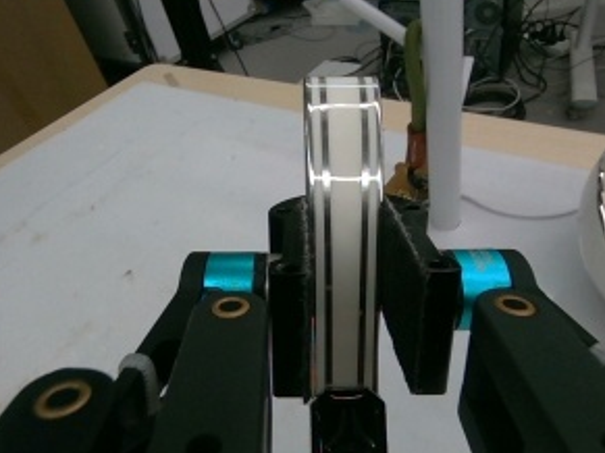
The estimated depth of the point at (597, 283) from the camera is 21.9 centimetres.
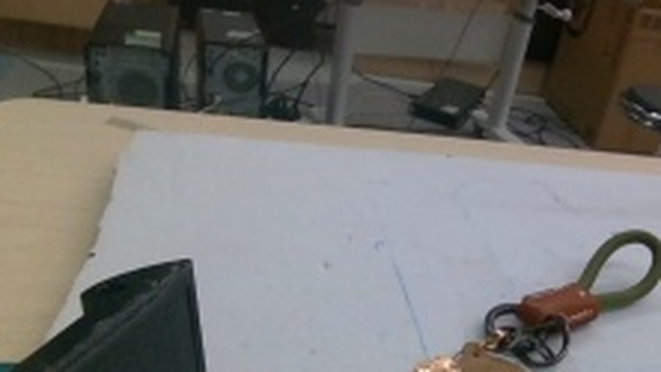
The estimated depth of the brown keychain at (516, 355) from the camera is 25.5 centimetres.
